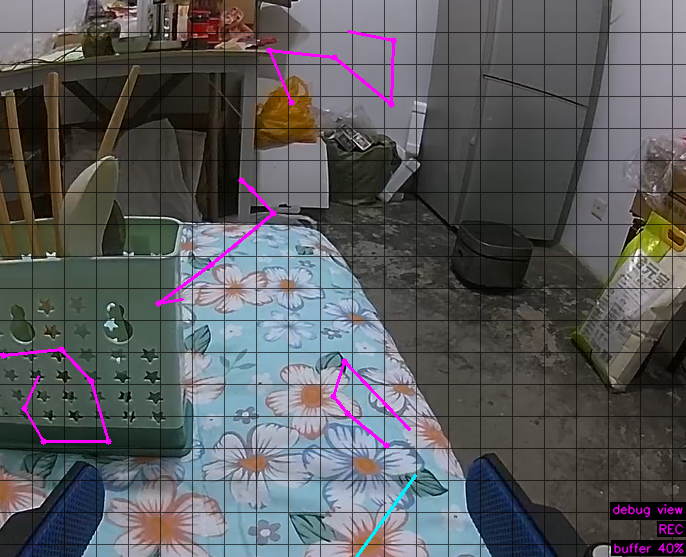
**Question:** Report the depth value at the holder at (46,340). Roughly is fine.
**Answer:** About 0.2 metres.

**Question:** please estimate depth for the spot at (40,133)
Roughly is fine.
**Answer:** About 1.7 metres.

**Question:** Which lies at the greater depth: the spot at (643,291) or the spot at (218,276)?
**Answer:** The spot at (643,291).

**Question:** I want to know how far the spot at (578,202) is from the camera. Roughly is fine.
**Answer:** About 2.1 metres.

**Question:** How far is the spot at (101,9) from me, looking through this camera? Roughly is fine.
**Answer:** About 1.5 metres.

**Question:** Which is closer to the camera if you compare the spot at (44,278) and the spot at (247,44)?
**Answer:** The spot at (44,278).

